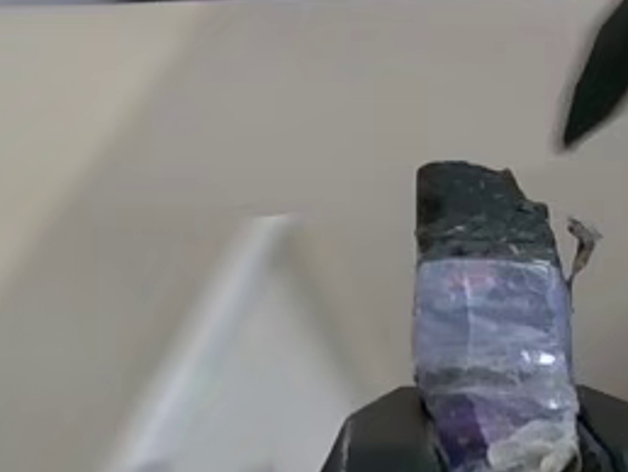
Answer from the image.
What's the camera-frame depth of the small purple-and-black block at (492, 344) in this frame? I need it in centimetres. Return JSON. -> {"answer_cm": 9.1}
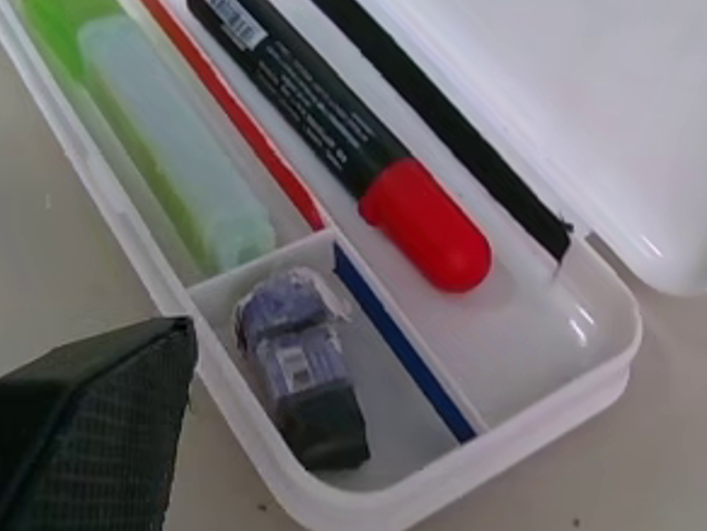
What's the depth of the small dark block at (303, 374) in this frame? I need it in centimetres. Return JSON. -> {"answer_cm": 19.1}
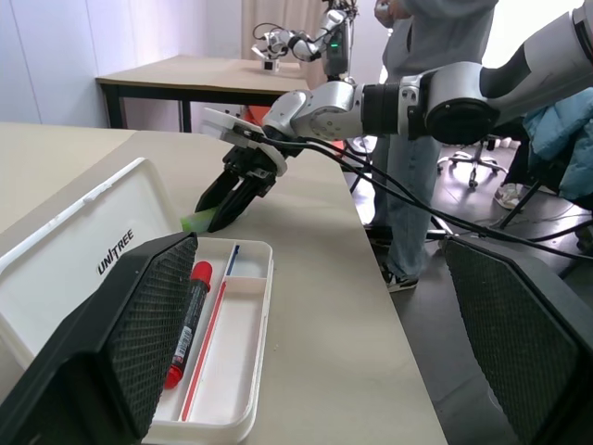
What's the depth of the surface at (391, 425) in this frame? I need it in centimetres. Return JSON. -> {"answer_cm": 20.6}
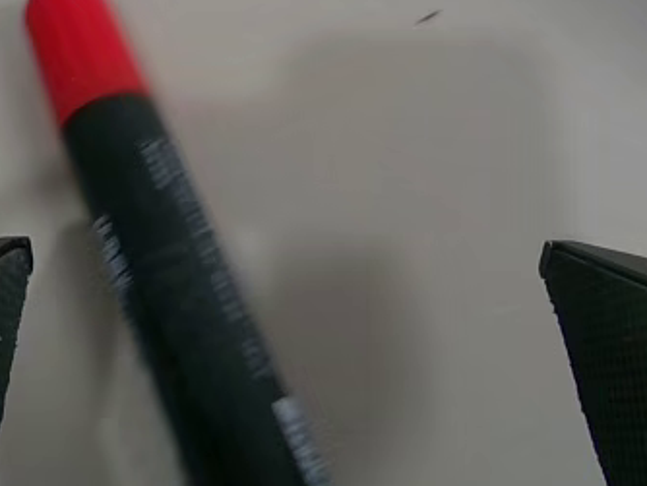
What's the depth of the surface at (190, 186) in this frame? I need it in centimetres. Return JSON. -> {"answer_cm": 11.4}
